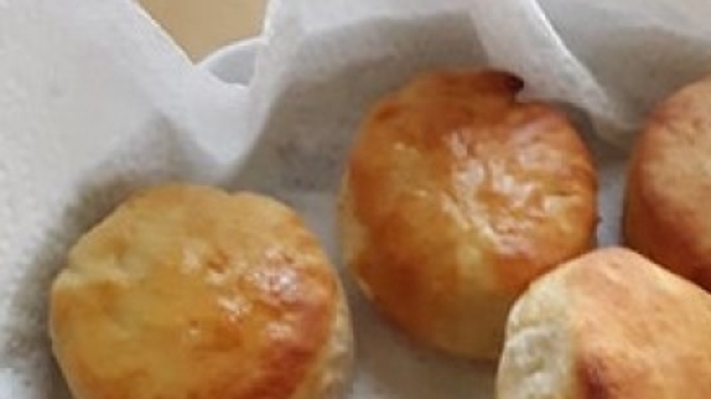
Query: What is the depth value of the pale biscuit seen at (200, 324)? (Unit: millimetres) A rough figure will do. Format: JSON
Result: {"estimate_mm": 578}
